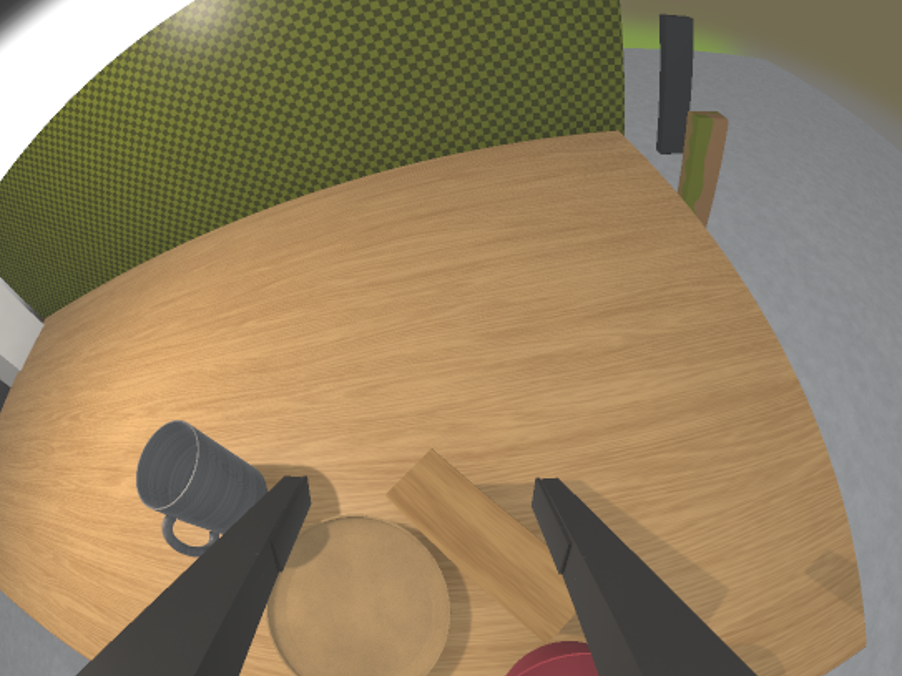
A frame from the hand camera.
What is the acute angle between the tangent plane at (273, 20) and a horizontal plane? 90 deg.
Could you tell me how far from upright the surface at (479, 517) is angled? 90 deg.
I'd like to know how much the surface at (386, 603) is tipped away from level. 0 deg.
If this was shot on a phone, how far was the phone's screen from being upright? 51 deg.
